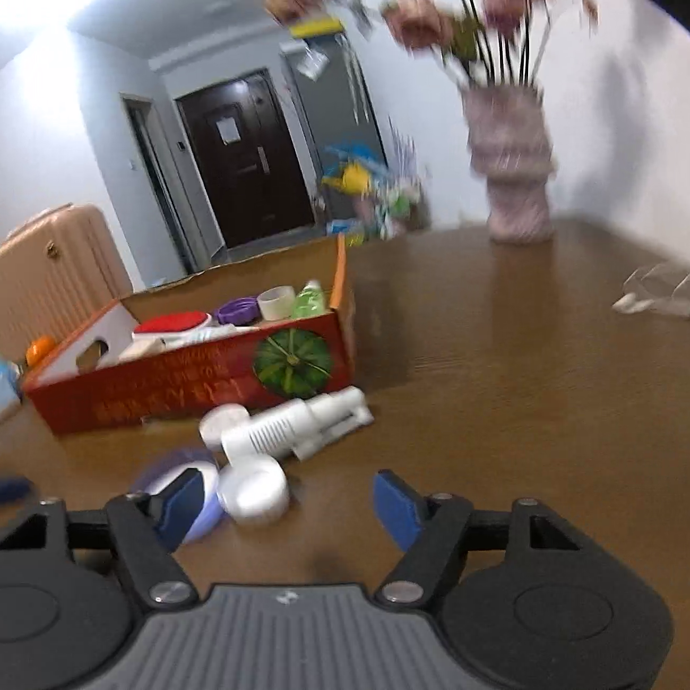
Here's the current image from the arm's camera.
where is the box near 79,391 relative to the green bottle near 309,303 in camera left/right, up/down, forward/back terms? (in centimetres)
21.3 cm to the left, 8.9 cm down and 6.9 cm back
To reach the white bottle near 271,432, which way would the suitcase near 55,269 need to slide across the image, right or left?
Right
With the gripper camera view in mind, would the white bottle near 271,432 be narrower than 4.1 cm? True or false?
True
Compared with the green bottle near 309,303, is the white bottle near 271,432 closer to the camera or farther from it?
Closer
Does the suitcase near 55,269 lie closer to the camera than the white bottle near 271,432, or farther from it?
Farther
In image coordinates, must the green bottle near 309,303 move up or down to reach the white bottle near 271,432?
Down
